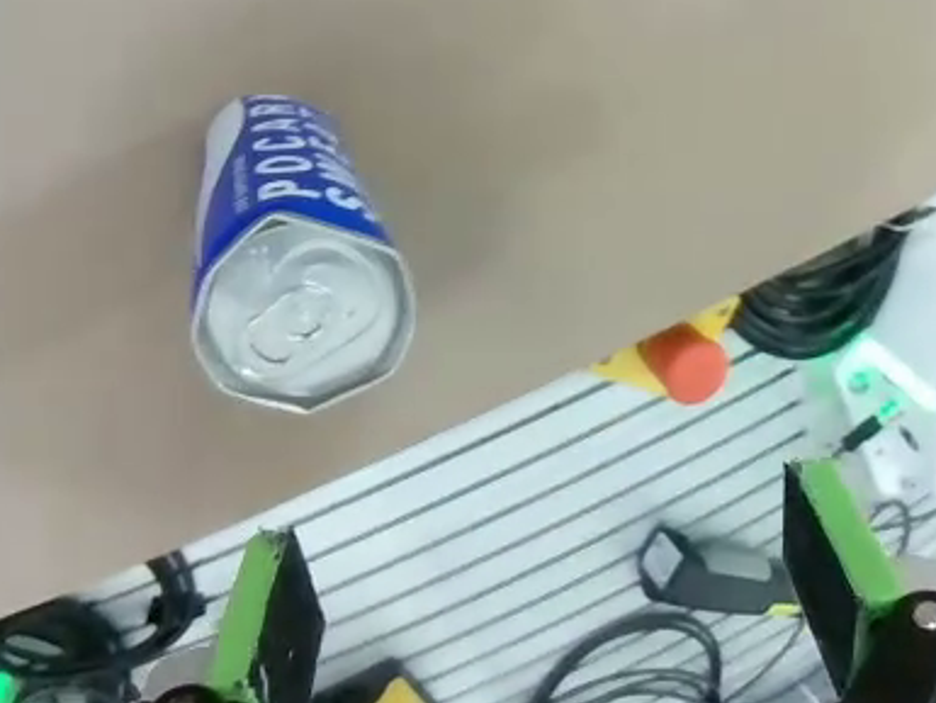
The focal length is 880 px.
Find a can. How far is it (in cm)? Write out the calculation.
Pixel: (302, 290)
Edge pixels: (198, 254), (397, 254)
Span in pixels = 397 - 198 = 199 px
Actual span ≈ 4.8 cm
Distance from the camera = focal length * actual span / span in pixels = 880 * 4.8 / 199 = 21.2 cm
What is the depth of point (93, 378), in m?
0.323
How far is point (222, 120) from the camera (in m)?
0.291
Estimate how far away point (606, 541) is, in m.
0.612
